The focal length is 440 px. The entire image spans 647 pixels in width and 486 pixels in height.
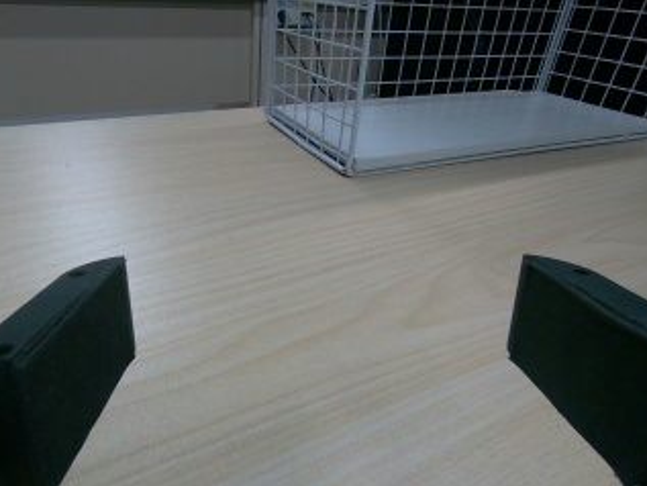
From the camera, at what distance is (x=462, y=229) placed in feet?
0.938

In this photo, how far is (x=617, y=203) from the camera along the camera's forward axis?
0.348 metres

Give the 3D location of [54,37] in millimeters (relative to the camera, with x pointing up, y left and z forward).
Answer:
(611, 801, 1244)

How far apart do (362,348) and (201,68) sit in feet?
5.132

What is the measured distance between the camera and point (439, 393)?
17.2cm

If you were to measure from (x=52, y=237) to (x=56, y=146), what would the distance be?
15.3cm

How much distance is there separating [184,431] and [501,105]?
55.1 cm

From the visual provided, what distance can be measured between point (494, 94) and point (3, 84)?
1.361 meters

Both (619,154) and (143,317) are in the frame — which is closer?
(143,317)

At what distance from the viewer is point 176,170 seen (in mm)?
322

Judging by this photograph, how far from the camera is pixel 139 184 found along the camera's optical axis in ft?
0.972

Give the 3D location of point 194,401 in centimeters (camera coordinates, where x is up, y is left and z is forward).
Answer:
(-5.7, 4.6, 15.5)

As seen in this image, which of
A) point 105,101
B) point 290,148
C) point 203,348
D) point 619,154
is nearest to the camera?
point 203,348

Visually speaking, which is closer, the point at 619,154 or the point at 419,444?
the point at 419,444

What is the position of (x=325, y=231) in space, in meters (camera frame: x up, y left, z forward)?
(0.007, -0.001, 0.267)

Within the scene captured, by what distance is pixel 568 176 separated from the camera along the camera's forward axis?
0.387 metres

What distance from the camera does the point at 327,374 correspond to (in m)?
0.173

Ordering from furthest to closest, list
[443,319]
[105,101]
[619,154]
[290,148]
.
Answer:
[105,101] > [619,154] > [290,148] > [443,319]

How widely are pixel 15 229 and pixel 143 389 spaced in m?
0.146

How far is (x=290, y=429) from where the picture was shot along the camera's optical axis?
150 mm

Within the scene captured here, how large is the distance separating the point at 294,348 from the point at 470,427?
2.79 inches

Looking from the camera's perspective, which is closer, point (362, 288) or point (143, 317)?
point (143, 317)

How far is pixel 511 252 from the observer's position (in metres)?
0.269
